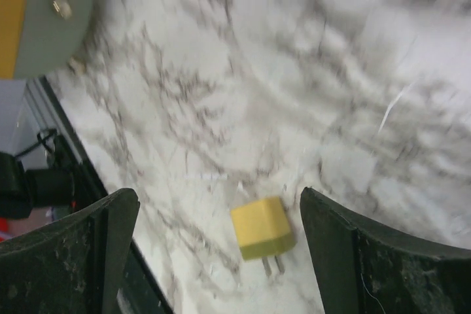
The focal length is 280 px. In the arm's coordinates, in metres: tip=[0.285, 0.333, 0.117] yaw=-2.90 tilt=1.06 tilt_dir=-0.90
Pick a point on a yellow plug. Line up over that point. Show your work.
Yellow plug: at (261, 224)
Spot straight below the gripper: (298, 185)
Gap right in the picture ≈ -0.021 m
Gap up in the picture ≈ -0.029 m
Picture right, in the arm's axes = (cos(yaw), sin(yaw)) = (cos(-2.90), sin(-2.90)) = (-0.971, -0.239)
Picture up, in the arm's axes = (-sin(yaw), cos(yaw)) = (0.239, -0.971)
Move = gap right * picture right + gap up * picture up = -0.021 * (-0.971, -0.239) + (-0.029) * (0.239, -0.971) = (0.013, 0.033) m
New position = tip + move = (0.285, 0.333) + (0.013, 0.033) = (0.298, 0.366) m
Length of the move = sqrt(0.013^2 + 0.033^2) = 0.035 m
Lined up before moving (within 0.02 m)? 0.035 >= 0.02, so no
